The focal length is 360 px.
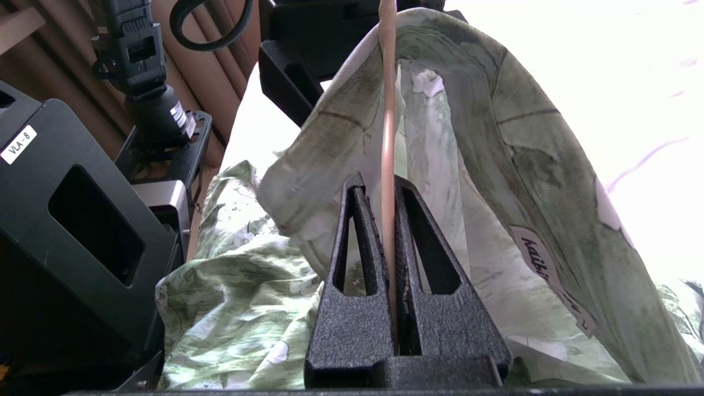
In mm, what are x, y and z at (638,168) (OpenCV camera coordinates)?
(304, -33, 371)

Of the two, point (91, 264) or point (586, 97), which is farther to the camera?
point (586, 97)

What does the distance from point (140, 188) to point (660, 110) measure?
2.401ft

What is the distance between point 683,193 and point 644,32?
0.352 meters

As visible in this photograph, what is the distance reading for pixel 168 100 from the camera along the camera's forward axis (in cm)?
62.3

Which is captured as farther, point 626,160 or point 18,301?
point 626,160

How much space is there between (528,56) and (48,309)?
2.324 ft

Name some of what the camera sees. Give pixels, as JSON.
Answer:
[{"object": "hanger", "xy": [388, 138]}]

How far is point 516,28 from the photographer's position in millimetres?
653

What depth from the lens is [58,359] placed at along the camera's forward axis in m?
0.377

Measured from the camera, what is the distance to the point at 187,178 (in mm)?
585

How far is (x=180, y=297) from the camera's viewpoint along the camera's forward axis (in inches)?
15.56

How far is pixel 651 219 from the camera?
1.076 feet

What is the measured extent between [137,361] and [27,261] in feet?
0.570

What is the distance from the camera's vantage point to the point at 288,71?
18.2 centimetres

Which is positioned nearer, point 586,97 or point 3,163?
point 3,163

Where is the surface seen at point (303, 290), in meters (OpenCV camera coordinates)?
(-0.052, 0.095, 0.367)

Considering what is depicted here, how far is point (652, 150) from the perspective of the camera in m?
0.382
